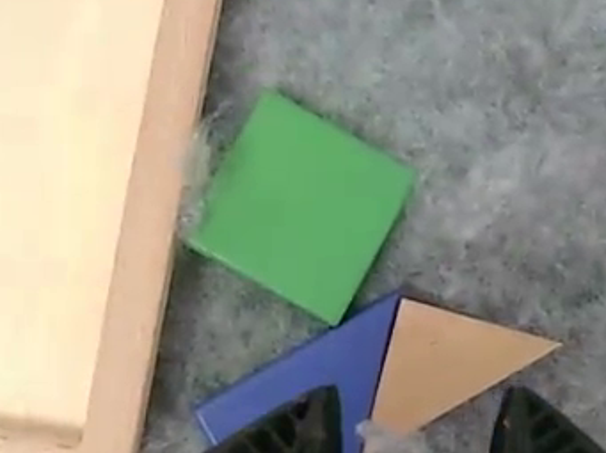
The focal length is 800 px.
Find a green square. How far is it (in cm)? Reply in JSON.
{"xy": [303, 206], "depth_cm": 16.3}
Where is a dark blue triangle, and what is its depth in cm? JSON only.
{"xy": [347, 356], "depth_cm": 16.2}
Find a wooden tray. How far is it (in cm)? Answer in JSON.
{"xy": [15, 11], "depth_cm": 16.2}
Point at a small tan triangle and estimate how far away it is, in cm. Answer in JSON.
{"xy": [445, 356], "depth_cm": 16.5}
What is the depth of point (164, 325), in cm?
16.3
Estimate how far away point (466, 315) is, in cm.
16.8
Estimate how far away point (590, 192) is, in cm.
17.7
